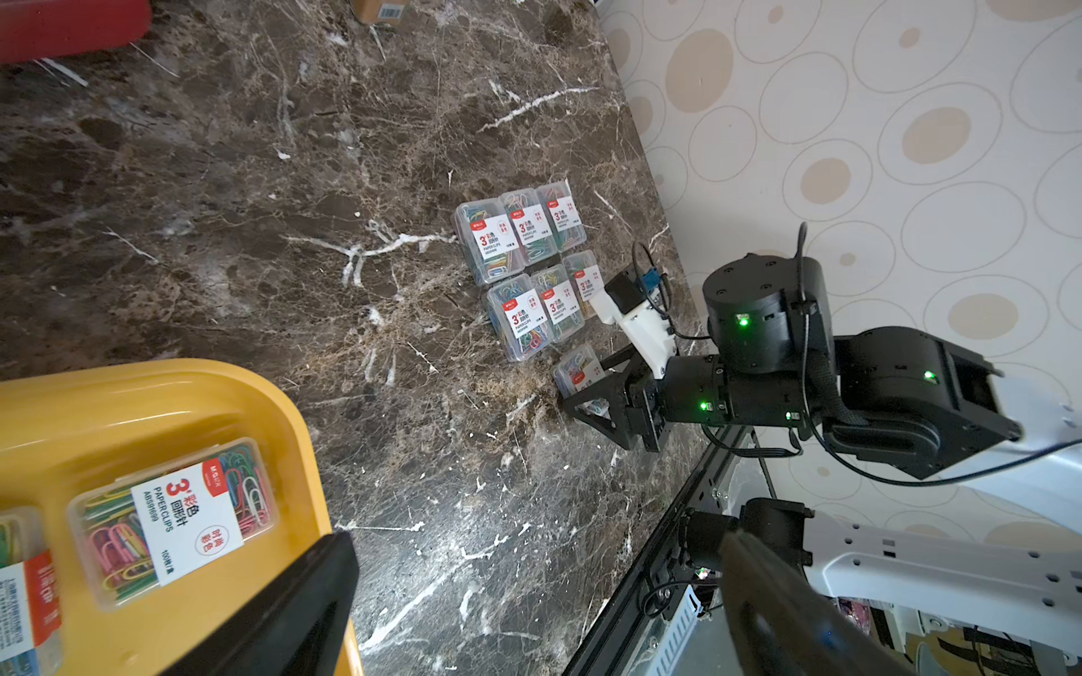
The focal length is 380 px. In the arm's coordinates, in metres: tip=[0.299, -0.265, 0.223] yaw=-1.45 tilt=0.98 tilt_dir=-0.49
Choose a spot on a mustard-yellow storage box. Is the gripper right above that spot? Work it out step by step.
Mustard-yellow storage box: pixel (176, 404)
Spot straight below the gripper: (327, 492)
Error right in the image ≈ -0.083 m
Error up in the image ≈ 0.048 m
Image right, in the arm's axes = (cos(yaw), sin(yaw)) = (cos(-1.45), sin(-1.45)) = (0.121, -0.993)
Image up, in the arm's axes = (-sin(yaw), cos(yaw)) = (0.993, 0.121)
Move = error right × image right + error up × image up = -0.083 × (0.121, -0.993) + 0.048 × (0.993, 0.121) = (0.038, 0.088) m
Goal = tip + move = (0.299, -0.265) + (0.038, 0.088) = (0.337, -0.177) m
Distance to move = √(0.038² + 0.088²) = 0.096 m
Lined up (within 0.02 m)? 0.096 ≥ 0.02, so no
